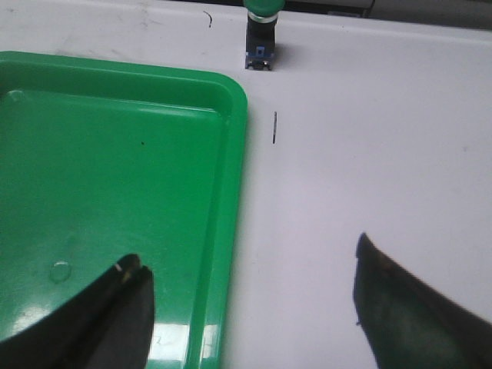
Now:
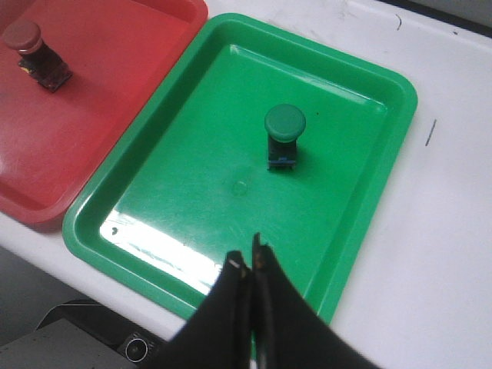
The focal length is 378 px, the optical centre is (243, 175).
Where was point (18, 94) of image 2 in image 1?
out of view
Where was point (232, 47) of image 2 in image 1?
[15, 93]
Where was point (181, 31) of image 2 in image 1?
out of view
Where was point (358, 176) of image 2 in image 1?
[209, 202]
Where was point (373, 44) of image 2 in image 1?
[188, 49]
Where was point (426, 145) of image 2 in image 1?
[273, 143]
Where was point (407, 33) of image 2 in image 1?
[220, 28]
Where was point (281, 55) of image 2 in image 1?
[79, 87]
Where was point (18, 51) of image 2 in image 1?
out of view
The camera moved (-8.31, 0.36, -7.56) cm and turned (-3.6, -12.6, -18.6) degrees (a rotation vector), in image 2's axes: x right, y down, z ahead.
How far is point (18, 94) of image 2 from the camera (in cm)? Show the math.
Match in image 1: out of view, so can't triangulate
Estimated depth ≈ 44.4 cm
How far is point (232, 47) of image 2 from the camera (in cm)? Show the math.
Match in image 1: (15, 93)
Lens distortion: small
Corrected for the turn = (15, 93) rotated by (3.6, 12.6, 18.6) degrees = (150, 25)
Shift in x = 150 − 232 = -82 px
Pixels from centre = 150 − 243 = -93 px
Depth = (focal length × move right − pixels from centre × move ahead) ÷ shift = (378 × (-8.31) − (-93) × (-7.56)) ÷ (-82) = (-3141.18 − 703.08) ÷ (-82) = -3844.26 ÷ (-82) = 46.9 cm
